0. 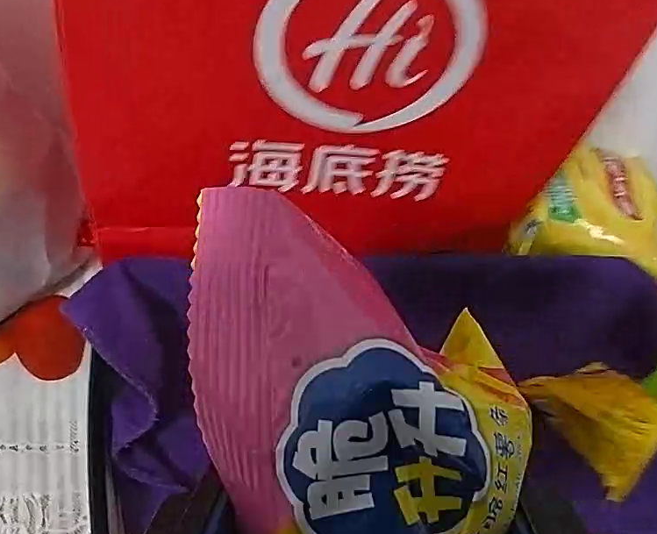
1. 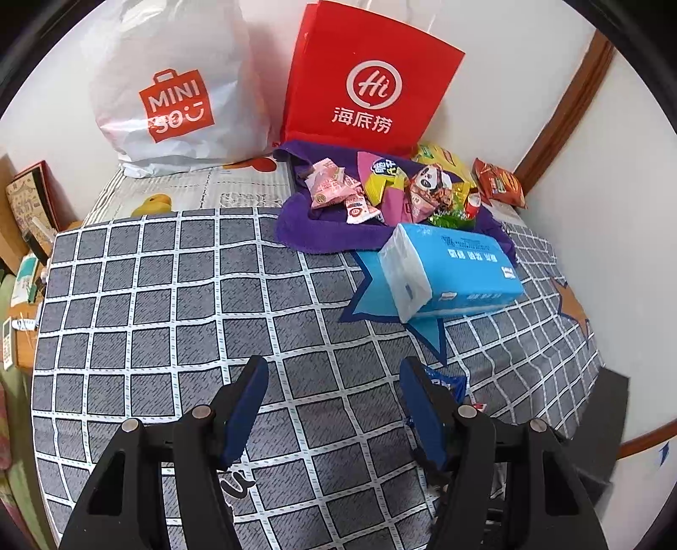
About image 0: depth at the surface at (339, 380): 3.3 inches
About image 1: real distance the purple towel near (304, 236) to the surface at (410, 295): 4.4 inches
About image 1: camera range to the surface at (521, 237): 17.5 inches
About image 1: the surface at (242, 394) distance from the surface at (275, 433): 3.7 inches
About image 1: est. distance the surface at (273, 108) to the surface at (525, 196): 29.4 inches
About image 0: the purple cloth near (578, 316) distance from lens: 12.4 inches
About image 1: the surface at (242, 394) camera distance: 3.3 inches
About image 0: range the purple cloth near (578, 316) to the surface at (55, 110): 13.1 inches
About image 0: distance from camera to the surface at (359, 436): 3.3 inches
